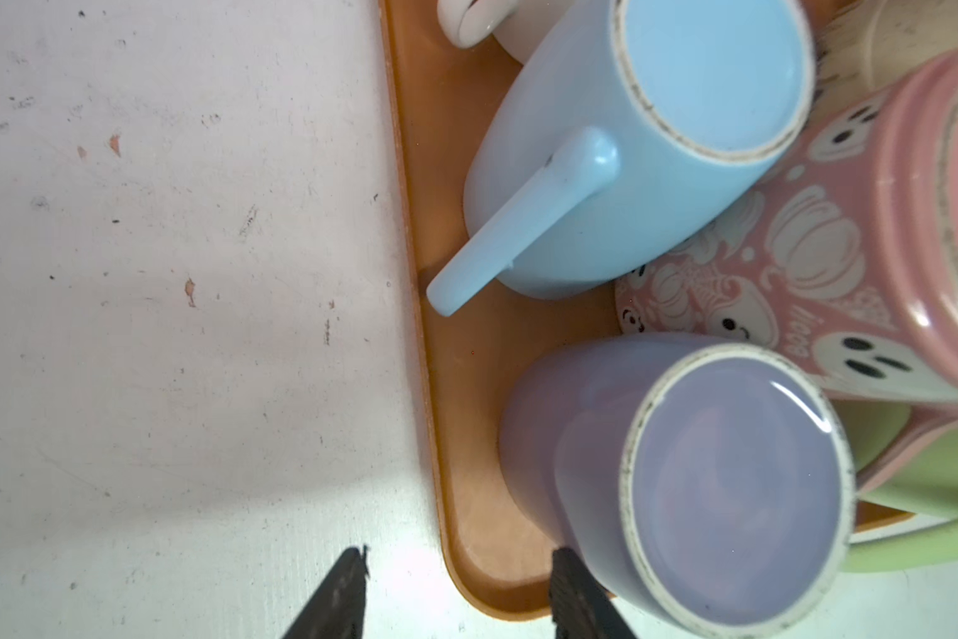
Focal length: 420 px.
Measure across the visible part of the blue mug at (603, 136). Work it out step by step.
Physical size ≈ 6.8 cm
Edges: (529, 62), (697, 230)
Size in pixels = √((697 − 529)² + (230 − 62)²) = 238 px
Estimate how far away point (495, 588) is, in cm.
18.4
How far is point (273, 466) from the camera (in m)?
0.17
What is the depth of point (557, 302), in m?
0.20
